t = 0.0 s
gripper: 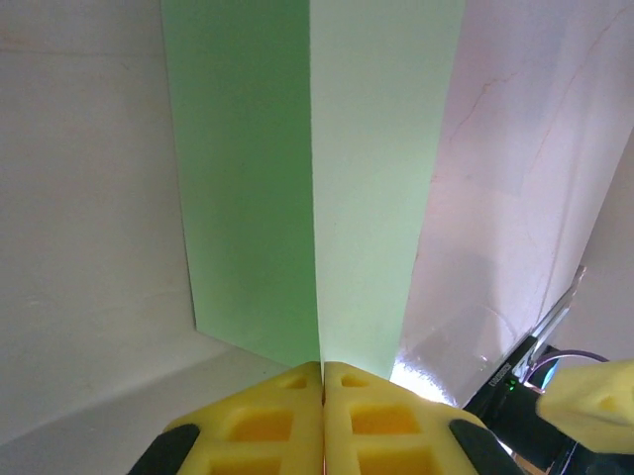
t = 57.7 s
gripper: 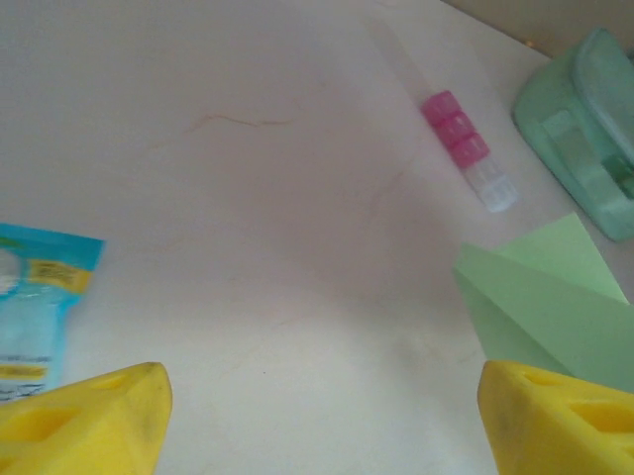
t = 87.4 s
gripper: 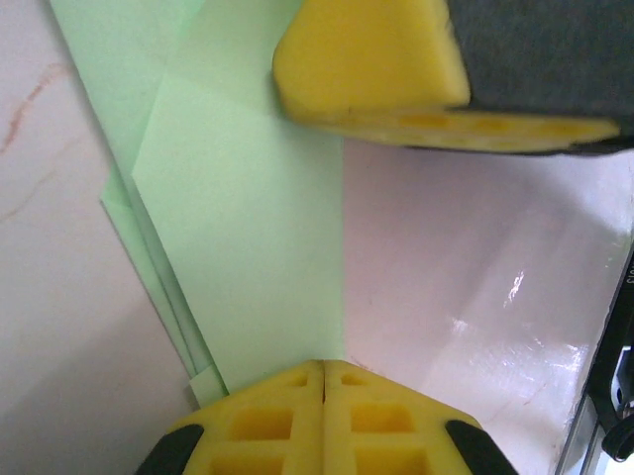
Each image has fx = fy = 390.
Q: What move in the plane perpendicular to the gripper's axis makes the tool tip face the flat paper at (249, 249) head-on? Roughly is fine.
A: Left by 16 millimetres; up by 34 millimetres.
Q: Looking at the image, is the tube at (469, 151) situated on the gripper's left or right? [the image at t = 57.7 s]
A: Right.
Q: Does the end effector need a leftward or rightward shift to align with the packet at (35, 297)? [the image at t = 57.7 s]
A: Left.
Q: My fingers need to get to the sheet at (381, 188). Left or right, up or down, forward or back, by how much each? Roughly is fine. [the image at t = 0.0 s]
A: Right by 20 millimetres; up by 29 millimetres; forward by 58 millimetres.
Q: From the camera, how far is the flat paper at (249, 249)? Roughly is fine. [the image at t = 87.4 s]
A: Roughly 83 millimetres.
